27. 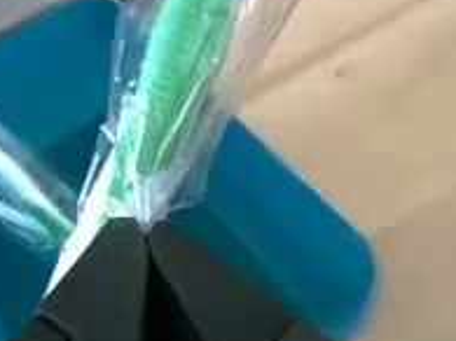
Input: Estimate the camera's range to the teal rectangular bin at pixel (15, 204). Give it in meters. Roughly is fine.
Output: 0.29
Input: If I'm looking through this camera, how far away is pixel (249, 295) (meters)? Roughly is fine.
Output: 0.08
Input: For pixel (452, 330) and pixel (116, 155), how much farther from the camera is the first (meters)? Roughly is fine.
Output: 0.19
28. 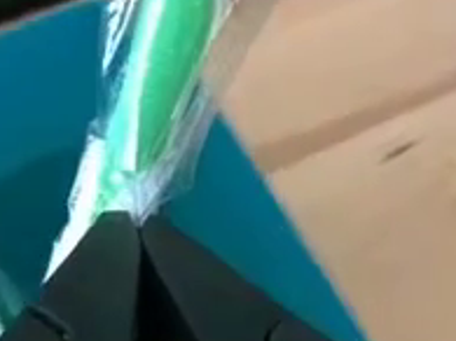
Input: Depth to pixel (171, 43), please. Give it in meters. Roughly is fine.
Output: 0.11
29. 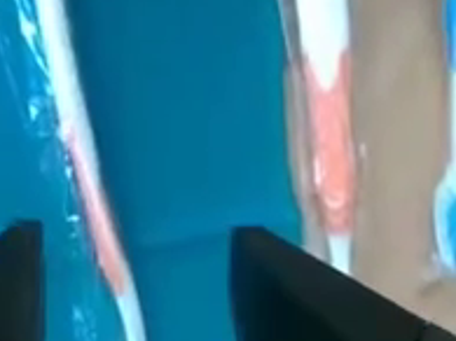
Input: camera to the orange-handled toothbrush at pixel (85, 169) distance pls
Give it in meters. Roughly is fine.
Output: 0.21
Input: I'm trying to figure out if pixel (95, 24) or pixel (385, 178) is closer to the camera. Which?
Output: pixel (95, 24)
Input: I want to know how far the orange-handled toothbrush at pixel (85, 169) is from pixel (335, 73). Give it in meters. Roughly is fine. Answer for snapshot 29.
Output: 0.08
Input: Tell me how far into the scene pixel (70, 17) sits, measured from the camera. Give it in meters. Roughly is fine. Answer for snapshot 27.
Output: 0.32
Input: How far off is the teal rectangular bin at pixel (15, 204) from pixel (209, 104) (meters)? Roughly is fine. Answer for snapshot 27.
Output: 0.20
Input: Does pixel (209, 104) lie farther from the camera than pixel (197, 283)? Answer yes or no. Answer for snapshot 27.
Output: yes
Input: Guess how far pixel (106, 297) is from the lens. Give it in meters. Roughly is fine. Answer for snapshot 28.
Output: 0.08
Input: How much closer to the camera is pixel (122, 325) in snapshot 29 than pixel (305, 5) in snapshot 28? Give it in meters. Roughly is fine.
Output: 0.07
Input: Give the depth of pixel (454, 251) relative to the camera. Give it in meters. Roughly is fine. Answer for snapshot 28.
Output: 0.28
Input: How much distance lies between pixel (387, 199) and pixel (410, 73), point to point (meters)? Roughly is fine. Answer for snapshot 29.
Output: 0.04
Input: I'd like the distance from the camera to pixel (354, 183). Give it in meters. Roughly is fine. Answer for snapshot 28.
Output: 0.28
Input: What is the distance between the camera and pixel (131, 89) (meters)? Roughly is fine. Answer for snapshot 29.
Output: 0.22
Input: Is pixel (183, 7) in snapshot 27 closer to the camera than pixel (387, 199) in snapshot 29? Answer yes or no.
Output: yes
